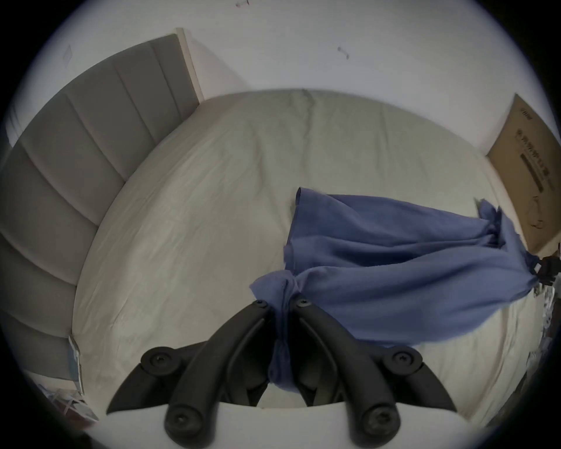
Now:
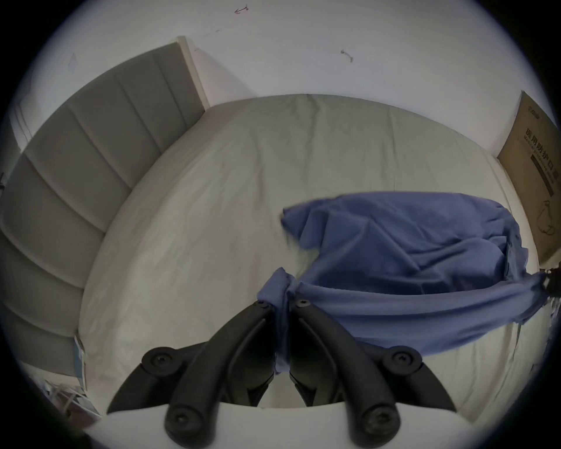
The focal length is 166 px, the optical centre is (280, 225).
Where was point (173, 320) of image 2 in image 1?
[174, 310]
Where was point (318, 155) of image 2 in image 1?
[316, 146]
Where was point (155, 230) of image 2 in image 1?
[152, 219]
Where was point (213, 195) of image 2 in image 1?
[213, 183]
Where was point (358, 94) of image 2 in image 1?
[352, 91]
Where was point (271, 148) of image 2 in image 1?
[270, 138]
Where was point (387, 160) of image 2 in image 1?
[381, 152]
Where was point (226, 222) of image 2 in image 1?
[228, 208]
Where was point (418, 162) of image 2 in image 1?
[410, 156]
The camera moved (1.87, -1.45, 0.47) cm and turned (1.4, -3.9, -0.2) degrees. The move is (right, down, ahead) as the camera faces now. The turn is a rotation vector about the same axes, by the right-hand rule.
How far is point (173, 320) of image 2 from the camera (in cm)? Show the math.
Match in image 1: (174, 310)
Lens distortion: too large to triangulate
Depth ~ 16.4 cm
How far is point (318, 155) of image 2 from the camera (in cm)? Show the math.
Match in image 1: (316, 146)
Lens distortion: too large to triangulate
Depth ~ 27.9 cm
